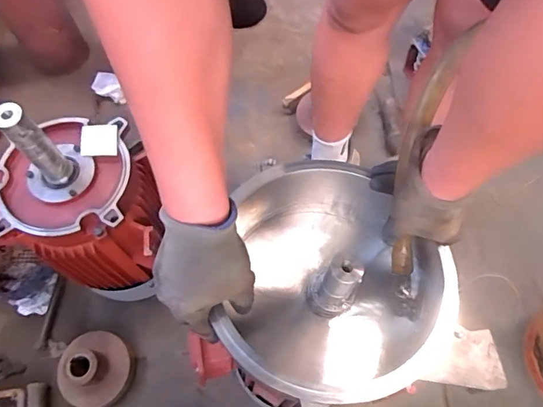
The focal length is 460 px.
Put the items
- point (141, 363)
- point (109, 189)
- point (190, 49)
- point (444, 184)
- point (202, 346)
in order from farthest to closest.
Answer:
point (141, 363)
point (109, 189)
point (202, 346)
point (444, 184)
point (190, 49)

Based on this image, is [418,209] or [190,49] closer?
[190,49]

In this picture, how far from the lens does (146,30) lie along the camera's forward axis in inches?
13.25

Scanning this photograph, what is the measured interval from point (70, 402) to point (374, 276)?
777mm

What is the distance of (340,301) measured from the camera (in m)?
0.58

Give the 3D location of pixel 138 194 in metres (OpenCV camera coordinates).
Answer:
(-0.237, -0.011, 0.844)

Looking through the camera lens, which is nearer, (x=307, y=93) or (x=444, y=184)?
(x=444, y=184)

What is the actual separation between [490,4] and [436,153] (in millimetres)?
294

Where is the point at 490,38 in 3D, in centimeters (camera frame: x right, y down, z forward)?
(14.0, -10.3, 29.8)

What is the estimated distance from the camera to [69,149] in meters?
0.81

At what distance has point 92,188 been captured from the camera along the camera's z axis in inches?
30.97

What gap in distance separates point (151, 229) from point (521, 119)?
2.163 ft

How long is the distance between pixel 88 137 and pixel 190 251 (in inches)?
19.30

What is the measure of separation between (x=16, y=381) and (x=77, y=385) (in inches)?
7.90

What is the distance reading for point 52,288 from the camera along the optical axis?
115.4 cm

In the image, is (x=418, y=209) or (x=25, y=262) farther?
(x=25, y=262)

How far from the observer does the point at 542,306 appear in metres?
1.02

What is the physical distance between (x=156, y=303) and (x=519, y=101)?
1.00 m

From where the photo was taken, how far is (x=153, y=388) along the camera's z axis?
1000 mm

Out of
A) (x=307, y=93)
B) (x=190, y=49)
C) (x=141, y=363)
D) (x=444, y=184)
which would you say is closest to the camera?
(x=190, y=49)

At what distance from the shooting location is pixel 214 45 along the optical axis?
0.37m

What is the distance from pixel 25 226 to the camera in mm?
761

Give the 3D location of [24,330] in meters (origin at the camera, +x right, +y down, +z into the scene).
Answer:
(-0.594, 0.311, 1.109)
